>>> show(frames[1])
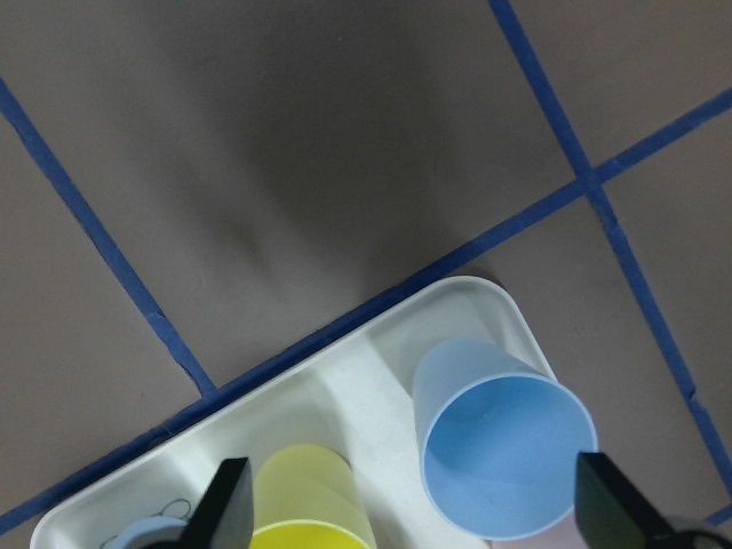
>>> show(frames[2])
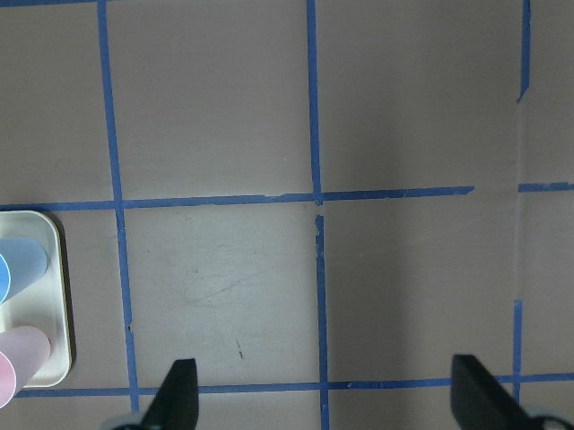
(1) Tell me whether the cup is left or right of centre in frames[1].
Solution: Right.
